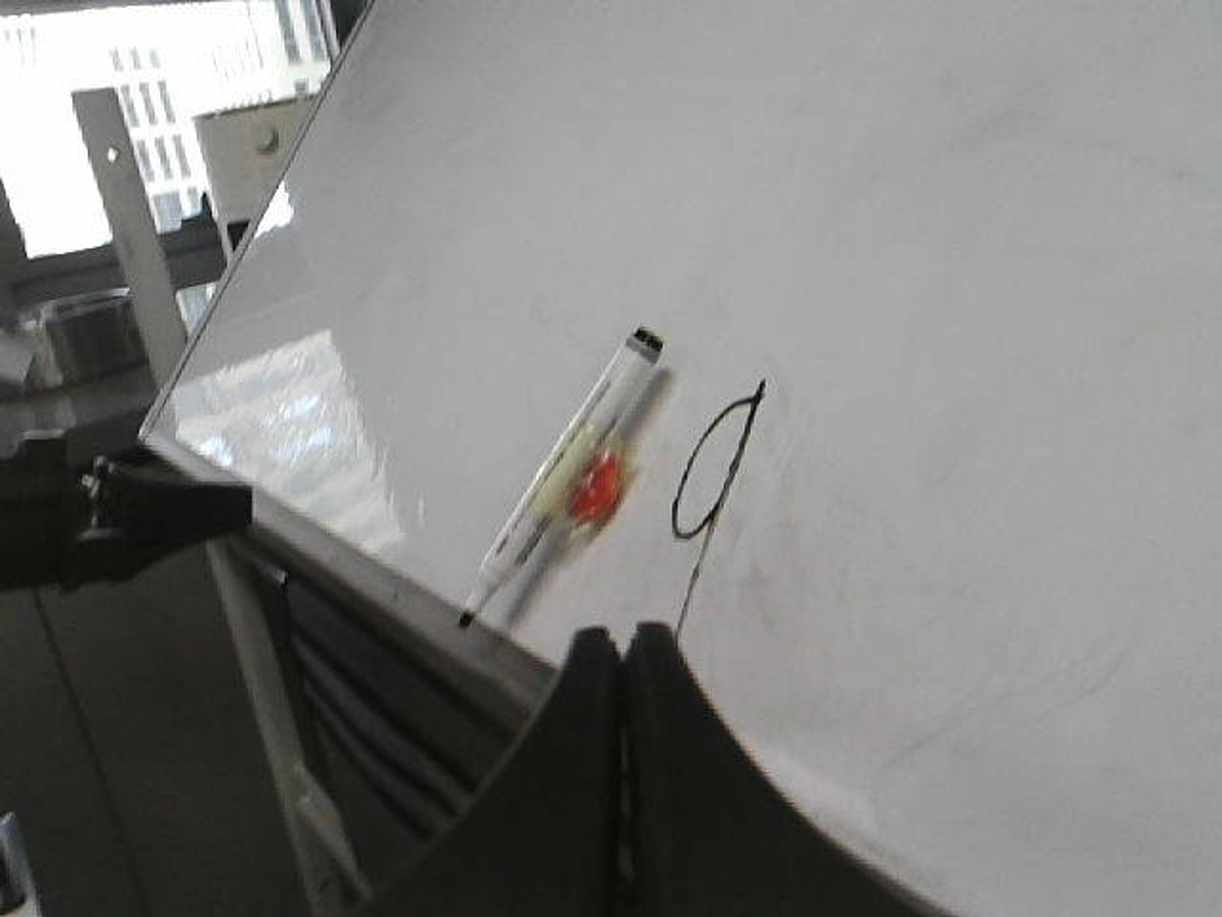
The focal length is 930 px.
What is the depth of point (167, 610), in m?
1.041
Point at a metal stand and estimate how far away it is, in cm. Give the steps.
Pixel: (134, 230)
Edges: (92, 90), (173, 363)
Span in pixels = sqrt((173 - 92)**2 + (363 - 90)**2) = 285 px
Real span ~ 25.4 cm
Distance = focal length * real span / span in pixels = 930 * 25.4 / 285 = 82.9 cm
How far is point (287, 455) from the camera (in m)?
0.641
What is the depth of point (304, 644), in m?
0.655
